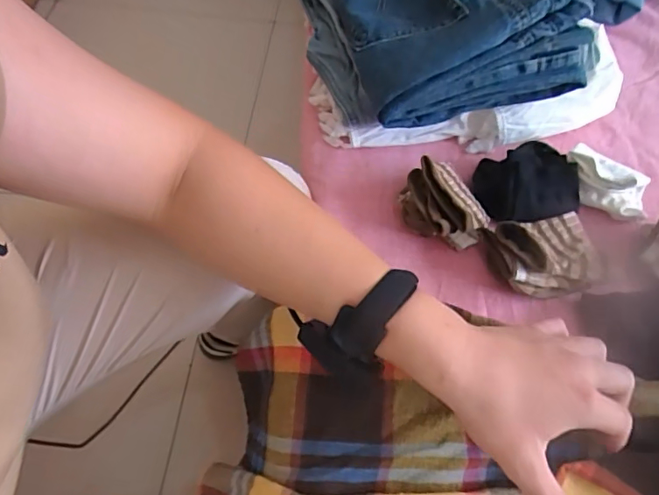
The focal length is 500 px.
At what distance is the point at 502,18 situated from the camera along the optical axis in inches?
18.35

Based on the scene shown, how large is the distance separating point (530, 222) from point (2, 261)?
45.2 centimetres

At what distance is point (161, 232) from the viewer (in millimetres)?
375

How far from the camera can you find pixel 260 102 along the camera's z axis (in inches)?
53.63

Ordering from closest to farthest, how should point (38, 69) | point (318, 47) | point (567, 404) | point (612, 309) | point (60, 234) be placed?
point (38, 69) → point (567, 404) → point (60, 234) → point (612, 309) → point (318, 47)

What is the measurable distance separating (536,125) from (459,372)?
335mm

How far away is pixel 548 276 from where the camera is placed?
1.534 feet

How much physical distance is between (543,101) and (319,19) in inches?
11.07

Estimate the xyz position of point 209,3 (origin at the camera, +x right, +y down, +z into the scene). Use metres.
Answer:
(-0.326, -0.669, 1.301)

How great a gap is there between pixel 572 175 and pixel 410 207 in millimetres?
183

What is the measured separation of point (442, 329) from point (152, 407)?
29.20 inches

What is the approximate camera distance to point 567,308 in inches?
19.21

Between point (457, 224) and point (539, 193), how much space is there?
12.1cm

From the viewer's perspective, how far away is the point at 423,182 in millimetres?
497

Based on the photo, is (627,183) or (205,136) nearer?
(205,136)

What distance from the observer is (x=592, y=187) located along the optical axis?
0.523 meters

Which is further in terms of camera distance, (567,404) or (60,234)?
(60,234)

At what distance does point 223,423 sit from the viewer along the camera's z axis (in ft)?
3.046

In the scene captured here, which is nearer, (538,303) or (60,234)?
(60,234)

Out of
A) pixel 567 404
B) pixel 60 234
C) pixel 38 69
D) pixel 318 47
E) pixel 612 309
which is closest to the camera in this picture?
pixel 38 69

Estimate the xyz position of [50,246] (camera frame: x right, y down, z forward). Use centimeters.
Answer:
(-23.9, -0.3, 43.2)

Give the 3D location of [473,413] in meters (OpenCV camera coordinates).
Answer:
(0.097, 0.110, 0.345)

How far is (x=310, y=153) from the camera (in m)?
0.573
